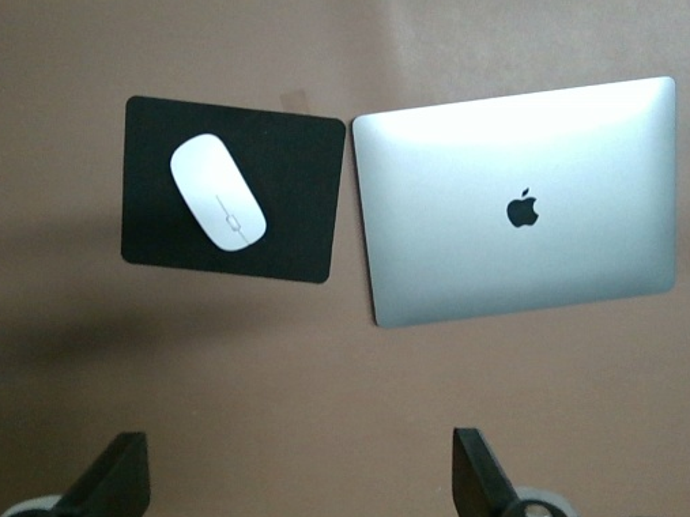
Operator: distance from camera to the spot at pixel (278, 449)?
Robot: 57.1 cm
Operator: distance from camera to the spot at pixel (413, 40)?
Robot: 47.3 cm
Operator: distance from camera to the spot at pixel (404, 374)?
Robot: 55.3 cm
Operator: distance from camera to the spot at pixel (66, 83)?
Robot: 47.4 cm
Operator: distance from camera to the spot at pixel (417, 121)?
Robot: 48.5 cm
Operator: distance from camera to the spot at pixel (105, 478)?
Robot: 12.3 cm
